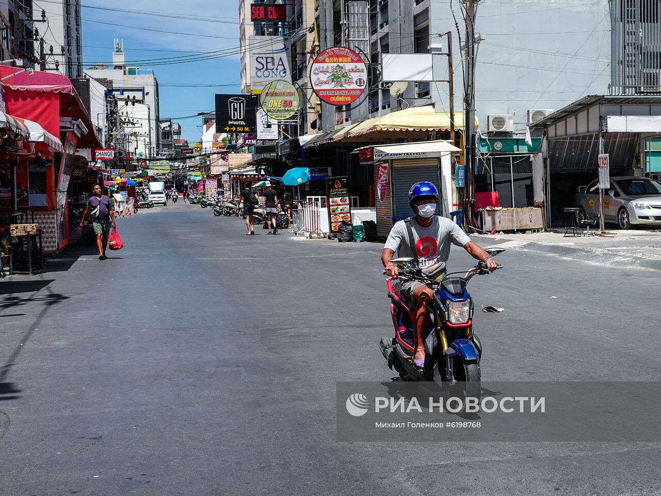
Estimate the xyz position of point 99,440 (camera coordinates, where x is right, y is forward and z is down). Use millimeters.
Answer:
(-1536, 5164, 1279)

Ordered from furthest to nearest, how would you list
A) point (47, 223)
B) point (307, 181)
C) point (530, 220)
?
1. point (307, 181)
2. point (530, 220)
3. point (47, 223)

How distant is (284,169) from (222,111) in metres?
12.5

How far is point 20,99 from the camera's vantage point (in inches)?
761

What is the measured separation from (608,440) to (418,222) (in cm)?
226

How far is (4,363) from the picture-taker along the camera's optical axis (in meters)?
7.79

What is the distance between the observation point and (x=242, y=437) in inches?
203

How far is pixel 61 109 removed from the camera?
22.2 m

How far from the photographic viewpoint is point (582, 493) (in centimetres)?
406

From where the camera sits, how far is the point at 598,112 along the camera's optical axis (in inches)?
872

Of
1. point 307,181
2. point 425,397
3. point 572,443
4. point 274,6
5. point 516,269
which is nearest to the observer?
point 572,443

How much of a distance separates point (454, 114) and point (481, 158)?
1882 millimetres

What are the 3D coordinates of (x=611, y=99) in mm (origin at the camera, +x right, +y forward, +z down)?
(7979, 21970, -4209)

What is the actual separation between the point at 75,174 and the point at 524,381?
26.8 m

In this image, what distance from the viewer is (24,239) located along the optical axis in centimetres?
1726

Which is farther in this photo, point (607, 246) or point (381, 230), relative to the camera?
point (381, 230)

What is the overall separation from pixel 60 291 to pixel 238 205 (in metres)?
37.5

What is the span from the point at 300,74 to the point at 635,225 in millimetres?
34542

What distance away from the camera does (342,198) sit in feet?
86.1

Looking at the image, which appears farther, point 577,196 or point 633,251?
point 577,196

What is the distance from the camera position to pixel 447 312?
17.8 feet

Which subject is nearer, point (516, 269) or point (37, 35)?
point (516, 269)

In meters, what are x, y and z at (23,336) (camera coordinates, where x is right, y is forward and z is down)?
(-3.67, 9.30, 1.06)
